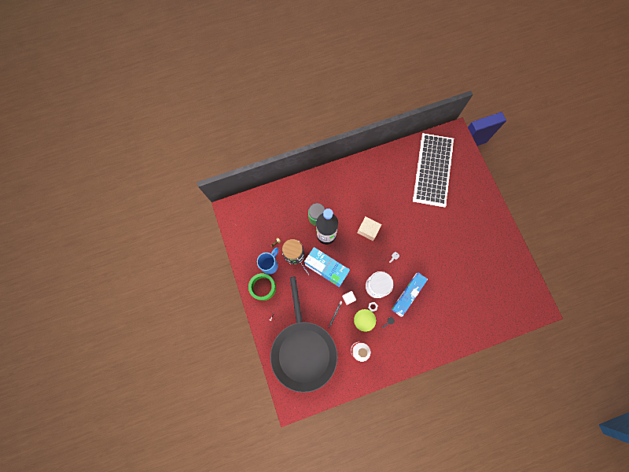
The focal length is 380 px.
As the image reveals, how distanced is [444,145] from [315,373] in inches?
40.73

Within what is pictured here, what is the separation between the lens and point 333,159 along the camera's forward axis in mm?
1631

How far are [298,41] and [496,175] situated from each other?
161.3cm

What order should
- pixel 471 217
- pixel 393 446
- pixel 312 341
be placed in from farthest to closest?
pixel 393 446 → pixel 471 217 → pixel 312 341

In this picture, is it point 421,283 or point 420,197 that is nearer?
point 421,283

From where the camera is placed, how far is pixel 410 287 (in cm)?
141.6

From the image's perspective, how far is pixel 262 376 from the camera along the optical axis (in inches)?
84.48

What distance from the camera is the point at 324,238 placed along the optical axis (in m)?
1.401

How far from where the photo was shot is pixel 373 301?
1442 mm

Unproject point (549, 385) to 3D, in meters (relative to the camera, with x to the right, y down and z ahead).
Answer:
(1.305, 0.828, 2.117)

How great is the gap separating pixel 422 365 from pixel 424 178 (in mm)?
718

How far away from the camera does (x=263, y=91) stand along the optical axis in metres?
2.562

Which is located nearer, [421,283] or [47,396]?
[421,283]

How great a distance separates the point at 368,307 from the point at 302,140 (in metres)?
1.405

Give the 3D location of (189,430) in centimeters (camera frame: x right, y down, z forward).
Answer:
(-68.2, 106.6, 208.5)

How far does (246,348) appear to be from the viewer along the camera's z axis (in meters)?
2.181

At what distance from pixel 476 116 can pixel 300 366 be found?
2.018 meters

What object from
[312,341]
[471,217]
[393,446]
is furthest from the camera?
[393,446]

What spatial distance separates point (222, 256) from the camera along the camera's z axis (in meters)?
2.307

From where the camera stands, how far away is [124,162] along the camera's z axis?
8.057ft

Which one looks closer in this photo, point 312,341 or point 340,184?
point 312,341

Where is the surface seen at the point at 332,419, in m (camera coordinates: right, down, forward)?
(0.101, 1.007, 2.090)

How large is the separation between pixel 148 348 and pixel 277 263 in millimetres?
1223
